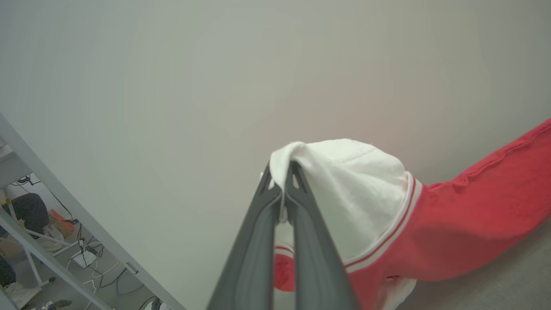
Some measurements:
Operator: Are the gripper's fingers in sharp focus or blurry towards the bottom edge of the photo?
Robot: Blurry
Operator: Compare the depth of the white frame bar at (x=99, y=231) and the point at (x=406, y=47). Which is farther?
Robot: point at (x=406, y=47)
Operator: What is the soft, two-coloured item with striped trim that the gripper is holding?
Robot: It is a piece of clothing.
Operator: What is the direct line distance between the white frame bar at (x=99, y=231) and the pale wall at (x=215, y=86) (inches)?
Robot: 10.8
Operator: Let me know the depth of the point at (x=400, y=35). Answer in inches.
Robot: 13.2
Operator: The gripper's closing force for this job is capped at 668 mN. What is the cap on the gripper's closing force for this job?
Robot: The closing force is capped at 668 mN.
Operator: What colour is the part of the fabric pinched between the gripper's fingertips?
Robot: White
